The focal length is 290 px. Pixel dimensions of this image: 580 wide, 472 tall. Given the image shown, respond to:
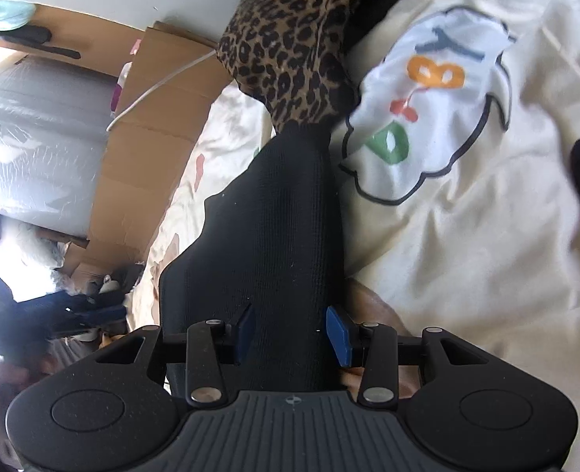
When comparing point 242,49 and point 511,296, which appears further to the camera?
point 242,49

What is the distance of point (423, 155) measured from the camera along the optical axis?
165 millimetres

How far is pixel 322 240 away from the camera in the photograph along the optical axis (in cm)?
18.6

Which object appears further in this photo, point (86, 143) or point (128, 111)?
point (86, 143)

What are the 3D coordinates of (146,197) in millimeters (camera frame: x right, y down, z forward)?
(-395, -107, 737)

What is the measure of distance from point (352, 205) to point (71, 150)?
2.551ft

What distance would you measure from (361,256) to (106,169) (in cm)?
70.2

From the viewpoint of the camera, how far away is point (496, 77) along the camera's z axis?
120 mm

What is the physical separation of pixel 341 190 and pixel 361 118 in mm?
59

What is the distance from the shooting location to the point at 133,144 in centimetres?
58.9

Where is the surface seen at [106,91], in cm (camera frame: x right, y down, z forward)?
(-56.9, -44.8, 69.2)

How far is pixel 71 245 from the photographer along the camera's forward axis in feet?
2.634

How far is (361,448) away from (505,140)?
0.157 m

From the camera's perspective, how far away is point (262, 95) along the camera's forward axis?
0.991 feet

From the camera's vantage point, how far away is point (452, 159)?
146mm

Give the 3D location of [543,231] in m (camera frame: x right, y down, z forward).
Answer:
(0.118, -0.003, 0.099)

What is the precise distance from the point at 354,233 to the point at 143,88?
52.4 centimetres

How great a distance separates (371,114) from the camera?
202 mm

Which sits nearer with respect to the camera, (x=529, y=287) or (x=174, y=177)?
(x=529, y=287)

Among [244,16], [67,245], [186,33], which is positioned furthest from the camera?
[67,245]

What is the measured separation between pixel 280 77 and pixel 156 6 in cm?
35.5

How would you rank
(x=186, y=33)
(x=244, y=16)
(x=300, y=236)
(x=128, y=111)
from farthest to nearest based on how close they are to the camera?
1. (x=128, y=111)
2. (x=186, y=33)
3. (x=244, y=16)
4. (x=300, y=236)

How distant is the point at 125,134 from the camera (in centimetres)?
56.0
